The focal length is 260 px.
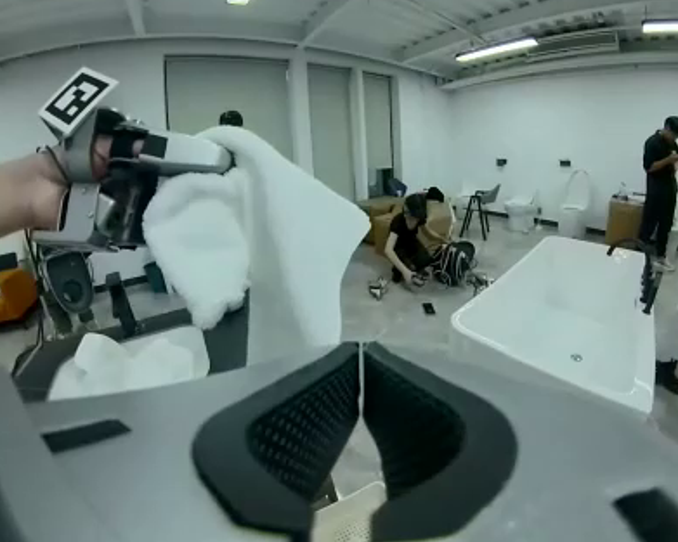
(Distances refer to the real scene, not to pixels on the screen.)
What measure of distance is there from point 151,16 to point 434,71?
4408 mm

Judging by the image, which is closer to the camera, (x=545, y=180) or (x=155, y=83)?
(x=155, y=83)

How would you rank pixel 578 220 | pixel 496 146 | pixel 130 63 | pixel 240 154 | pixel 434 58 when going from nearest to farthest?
pixel 240 154
pixel 130 63
pixel 578 220
pixel 434 58
pixel 496 146

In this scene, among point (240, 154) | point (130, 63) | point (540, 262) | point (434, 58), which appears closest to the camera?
point (240, 154)

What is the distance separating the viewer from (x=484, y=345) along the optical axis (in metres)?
0.85

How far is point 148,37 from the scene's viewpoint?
5.810ft

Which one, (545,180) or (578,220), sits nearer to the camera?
(578,220)

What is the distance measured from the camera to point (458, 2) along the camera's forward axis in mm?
1732

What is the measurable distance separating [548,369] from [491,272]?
212.8cm

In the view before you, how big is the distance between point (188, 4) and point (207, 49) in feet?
2.19

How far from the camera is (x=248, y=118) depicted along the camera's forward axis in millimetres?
2953

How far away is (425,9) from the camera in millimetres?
1718

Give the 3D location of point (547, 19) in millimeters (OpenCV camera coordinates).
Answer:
(2204, -2522, 1446)

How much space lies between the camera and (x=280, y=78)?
9.622 feet

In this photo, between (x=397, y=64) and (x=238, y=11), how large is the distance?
2.58m

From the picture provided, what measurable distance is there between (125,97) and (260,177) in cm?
349.8

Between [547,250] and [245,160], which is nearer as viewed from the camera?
[245,160]

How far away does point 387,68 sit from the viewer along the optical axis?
3.45 metres

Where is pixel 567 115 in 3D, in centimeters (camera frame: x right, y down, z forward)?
(345.4, -217.3, 263.0)

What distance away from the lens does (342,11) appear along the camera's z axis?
6.018ft

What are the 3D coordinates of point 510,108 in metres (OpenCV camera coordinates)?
(2.935, -2.656, 3.339)

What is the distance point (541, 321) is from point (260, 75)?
4.03 metres

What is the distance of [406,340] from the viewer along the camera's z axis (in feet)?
5.85
